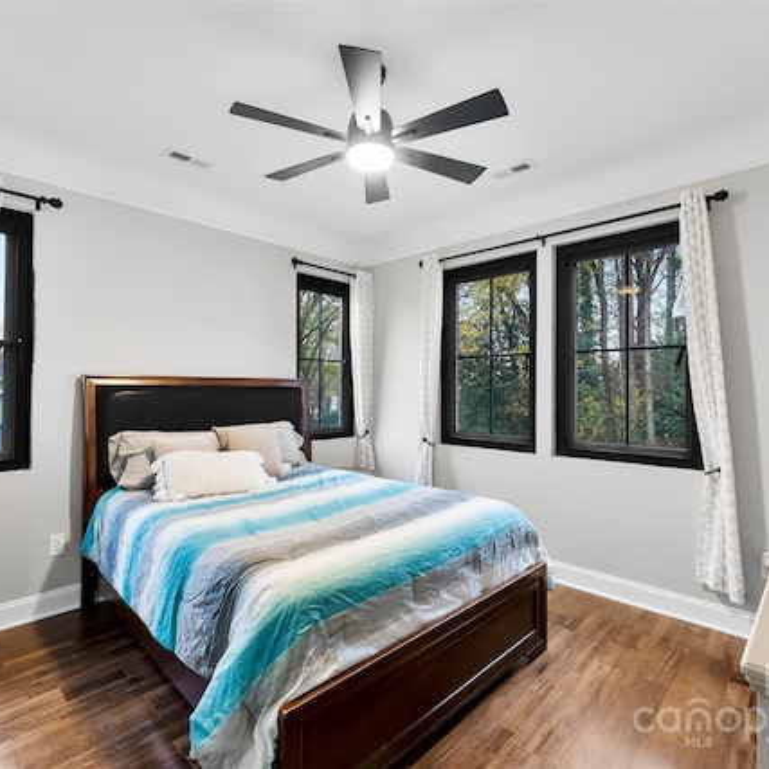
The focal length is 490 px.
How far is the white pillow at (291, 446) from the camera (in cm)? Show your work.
Edge pixels: (282, 420), (296, 466)
Physical size ≈ 34.7 cm
Apparent size = √((296 - 282)² + (466 - 420)²) = 48 px
Distance from the camera = focal length × physical size / apparent size = 490 × 34.7 / 48 = 354.2 cm
